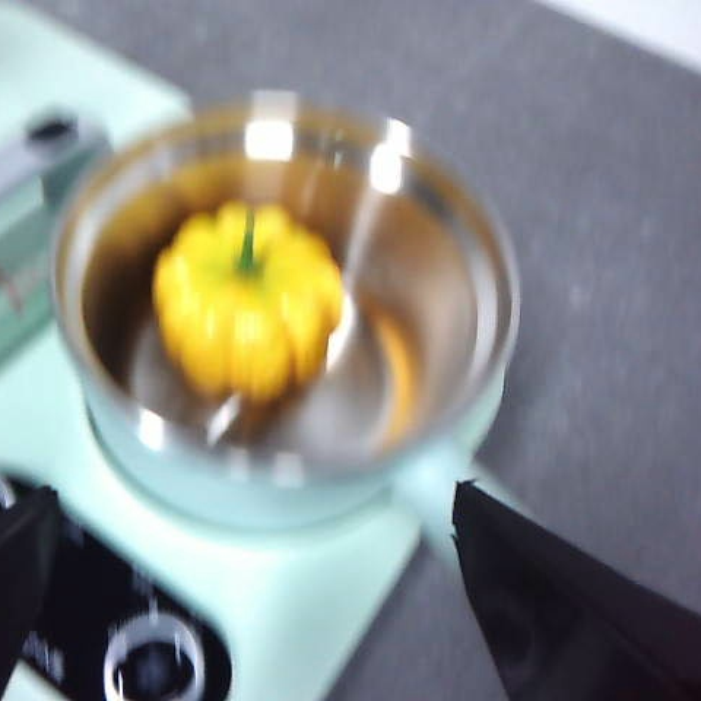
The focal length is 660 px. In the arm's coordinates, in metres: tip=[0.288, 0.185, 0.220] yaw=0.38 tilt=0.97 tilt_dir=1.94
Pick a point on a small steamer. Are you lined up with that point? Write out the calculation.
Small steamer: pixel (250, 494)
Where the gripper would land if it went straight down: (242, 650)
Error right in the picture ≈ 0.001 m
Error up in the picture ≈ 0.033 m
Picture right, in the arm's axes = (cos(yaw), sin(yaw)) = (cos(0.38), sin(0.38)) = (0.929, 0.371)
Picture up, in the arm's axes = (-sin(yaw), cos(yaw)) = (-0.371, 0.929)
Move = error right × picture right + error up × picture up = 0.001 × (0.929, 0.371) + 0.033 × (-0.371, 0.929) = (-0.011, 0.031) m
Goal = tip + move = (0.288, 0.185) + (-0.011, 0.031) = (0.277, 0.216) m
Distance to move = √((-0.011)² + 0.031²) = 0.033 m
Lined up (within 0.02 m)? 0.033 ≥ 0.02, so no
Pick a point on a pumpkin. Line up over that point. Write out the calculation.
Pumpkin: pixel (246, 300)
Where the gripper would land if it went straight down: (242, 650)
Error right in the picture ≈ -0.002 m
Error up in the picture ≈ 0.114 m
Picture right, in the arm's axes = (cos(yaw), sin(yaw)) = (cos(0.38), sin(0.38)) = (0.929, 0.371)
Picture up, in the arm's axes = (-sin(yaw), cos(yaw)) = (-0.371, 0.929)
Move = error right × picture right + error up × picture up = -0.002 × (0.929, 0.371) + 0.114 × (-0.371, 0.929) = (-0.044, 0.105) m
Goal = tip + move = (0.288, 0.185) + (-0.044, 0.105) = (0.244, 0.290) m
Distance to move = √((-0.044)² + 0.105²) = 0.114 m
Lined up before the move (within 0.02 m)? 0.114 ≥ 0.02, so no
